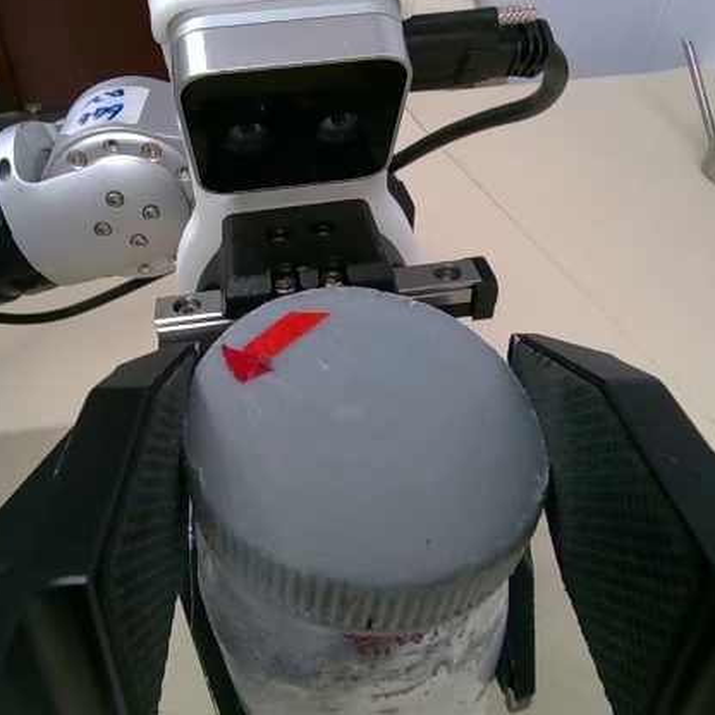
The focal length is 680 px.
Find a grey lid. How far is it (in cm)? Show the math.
Pixel: (368, 478)
Endpoints: (188, 460), (545, 460)
Size in pixels = 545 - 188 = 357 px
Physical size ≈ 4.5 cm
Distance = focal length * physical size / size in pixels = 680 * 4.5 / 357 = 8.6 cm
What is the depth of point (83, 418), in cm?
7.5
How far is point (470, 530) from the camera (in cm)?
7.7
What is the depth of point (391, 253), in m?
0.174
